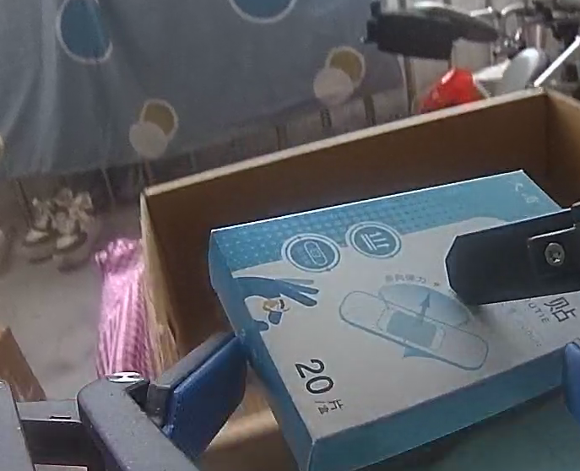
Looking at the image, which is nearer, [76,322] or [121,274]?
[121,274]

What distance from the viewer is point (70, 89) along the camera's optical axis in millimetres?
1713

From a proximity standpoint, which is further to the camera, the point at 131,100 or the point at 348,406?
the point at 131,100

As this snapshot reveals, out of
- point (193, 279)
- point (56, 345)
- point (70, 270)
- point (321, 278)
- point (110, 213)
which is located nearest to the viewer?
point (321, 278)

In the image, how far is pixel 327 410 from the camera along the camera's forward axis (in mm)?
123

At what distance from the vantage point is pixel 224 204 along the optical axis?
49.0 centimetres

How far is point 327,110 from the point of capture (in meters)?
1.923

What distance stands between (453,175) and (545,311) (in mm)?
399

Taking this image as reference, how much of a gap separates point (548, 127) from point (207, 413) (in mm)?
499

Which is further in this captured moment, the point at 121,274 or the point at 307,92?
the point at 307,92

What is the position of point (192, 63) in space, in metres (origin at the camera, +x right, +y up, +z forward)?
(-0.287, 0.482, 1.756)

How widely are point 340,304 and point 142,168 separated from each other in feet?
5.980

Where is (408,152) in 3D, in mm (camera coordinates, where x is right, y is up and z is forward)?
(96, 68, 511)

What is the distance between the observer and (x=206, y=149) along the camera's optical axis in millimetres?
1911

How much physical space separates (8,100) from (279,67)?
811 mm

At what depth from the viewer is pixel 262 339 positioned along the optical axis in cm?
13.6

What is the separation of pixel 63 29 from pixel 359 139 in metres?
1.427

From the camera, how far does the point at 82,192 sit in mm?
1767

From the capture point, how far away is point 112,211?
1889 millimetres

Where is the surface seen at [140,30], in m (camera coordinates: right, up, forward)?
(-0.435, 0.562, 1.690)

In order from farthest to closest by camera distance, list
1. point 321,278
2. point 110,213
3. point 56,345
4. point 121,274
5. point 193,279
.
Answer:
1. point 110,213
2. point 56,345
3. point 121,274
4. point 193,279
5. point 321,278

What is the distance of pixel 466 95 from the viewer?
1559 millimetres

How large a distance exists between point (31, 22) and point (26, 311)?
78.3 cm
